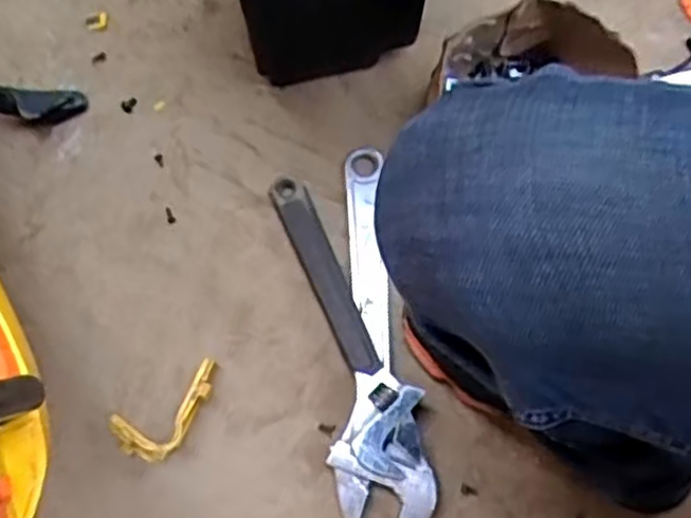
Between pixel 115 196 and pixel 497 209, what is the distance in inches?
22.36

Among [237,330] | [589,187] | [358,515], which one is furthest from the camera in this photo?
[237,330]

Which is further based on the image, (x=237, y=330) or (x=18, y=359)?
(x=237, y=330)

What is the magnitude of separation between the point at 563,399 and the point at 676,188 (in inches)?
3.50

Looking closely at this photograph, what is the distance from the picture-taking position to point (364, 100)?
0.785 meters

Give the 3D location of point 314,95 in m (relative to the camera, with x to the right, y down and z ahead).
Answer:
(-0.031, -0.165, 0.777)

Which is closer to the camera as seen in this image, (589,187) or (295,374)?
(589,187)

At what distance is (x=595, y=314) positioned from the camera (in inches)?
9.60

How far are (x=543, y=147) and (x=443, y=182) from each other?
3.4 cm

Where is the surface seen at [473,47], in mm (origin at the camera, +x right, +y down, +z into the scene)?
(126, -209, 765)

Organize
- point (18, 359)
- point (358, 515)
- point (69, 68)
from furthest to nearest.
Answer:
point (69, 68) → point (358, 515) → point (18, 359)

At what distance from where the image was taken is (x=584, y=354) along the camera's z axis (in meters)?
0.253

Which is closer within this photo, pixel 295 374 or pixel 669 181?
pixel 669 181

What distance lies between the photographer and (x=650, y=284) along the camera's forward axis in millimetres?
241

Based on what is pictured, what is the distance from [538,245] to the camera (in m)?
0.241

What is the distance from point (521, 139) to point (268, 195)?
51.2 cm

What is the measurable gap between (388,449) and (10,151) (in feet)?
1.544

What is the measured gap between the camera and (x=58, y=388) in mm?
686

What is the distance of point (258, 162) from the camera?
760 millimetres

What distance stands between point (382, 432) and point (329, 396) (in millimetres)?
68

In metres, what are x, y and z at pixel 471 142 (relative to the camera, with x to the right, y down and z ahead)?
(0.042, -0.039, 0.258)

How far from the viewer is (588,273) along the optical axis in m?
0.241

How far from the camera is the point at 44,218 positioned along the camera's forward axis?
74.0cm
